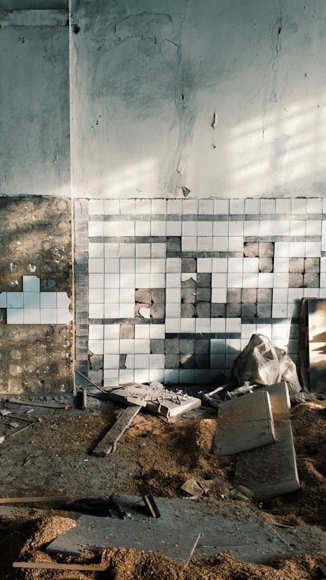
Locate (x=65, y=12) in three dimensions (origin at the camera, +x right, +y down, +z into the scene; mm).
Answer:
(-968, -2751, 4594)

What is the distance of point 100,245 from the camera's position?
495 cm

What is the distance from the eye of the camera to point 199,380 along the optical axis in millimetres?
5141

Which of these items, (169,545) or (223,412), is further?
(223,412)

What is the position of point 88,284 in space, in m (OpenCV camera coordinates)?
(-0.80, -0.06, 4.98)

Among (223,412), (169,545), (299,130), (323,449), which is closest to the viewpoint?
(169,545)

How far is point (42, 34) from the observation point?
4.64 m

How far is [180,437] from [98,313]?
5.49 feet

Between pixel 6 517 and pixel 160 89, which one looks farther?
pixel 160 89

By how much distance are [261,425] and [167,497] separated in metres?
1.03

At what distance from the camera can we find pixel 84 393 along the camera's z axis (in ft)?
15.8

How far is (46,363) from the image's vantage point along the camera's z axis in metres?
4.95

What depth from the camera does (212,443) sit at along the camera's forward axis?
3.79 meters

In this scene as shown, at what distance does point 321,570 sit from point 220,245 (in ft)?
11.0

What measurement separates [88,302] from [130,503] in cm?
251

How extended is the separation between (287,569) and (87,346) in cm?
327

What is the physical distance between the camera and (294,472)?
126 inches

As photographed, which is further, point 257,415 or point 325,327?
point 325,327

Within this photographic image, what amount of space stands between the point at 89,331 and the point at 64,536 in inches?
111

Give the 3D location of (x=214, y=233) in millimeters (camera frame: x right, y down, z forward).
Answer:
(560, -613, 4996)

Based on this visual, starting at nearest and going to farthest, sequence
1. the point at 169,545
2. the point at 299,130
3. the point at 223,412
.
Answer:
the point at 169,545, the point at 223,412, the point at 299,130

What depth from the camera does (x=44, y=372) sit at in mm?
4953

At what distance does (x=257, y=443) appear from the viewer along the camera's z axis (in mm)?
3568
